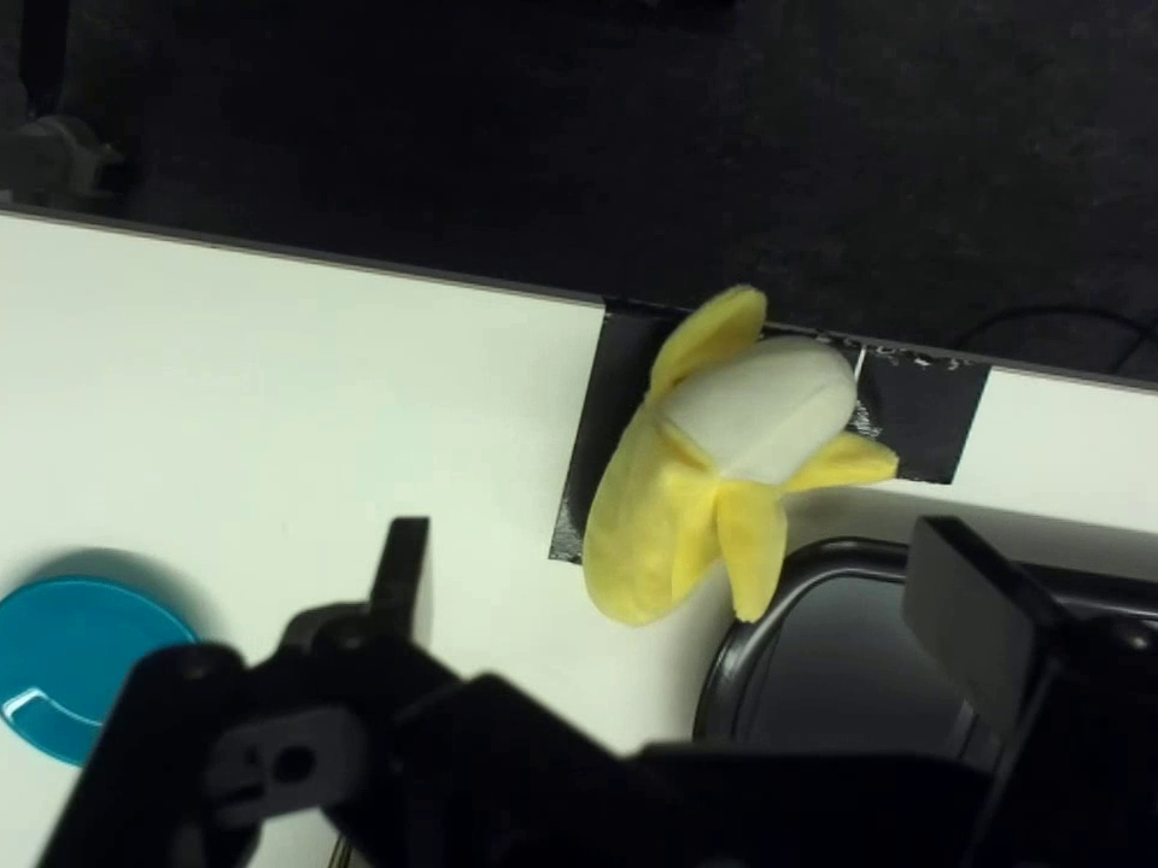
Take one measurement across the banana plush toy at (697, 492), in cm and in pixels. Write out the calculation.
Real span ~ 11.8 cm
Endpoints: (592, 603), (835, 349)
Span in the image = sqrt((835 - 592)**2 + (603 - 349)**2) = 352 px
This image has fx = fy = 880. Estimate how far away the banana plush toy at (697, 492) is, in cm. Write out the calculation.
Depth = focal length * real span / span in the image = 880 * 11.8 / 352 = 29.5 cm
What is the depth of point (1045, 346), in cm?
111.9
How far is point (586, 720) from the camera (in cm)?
40.0
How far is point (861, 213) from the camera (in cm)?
106.9
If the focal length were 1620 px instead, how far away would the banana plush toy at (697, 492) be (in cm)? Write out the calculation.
Depth = focal length * real span / span in the image = 1620 * 11.8 / 352 = 54.3 cm
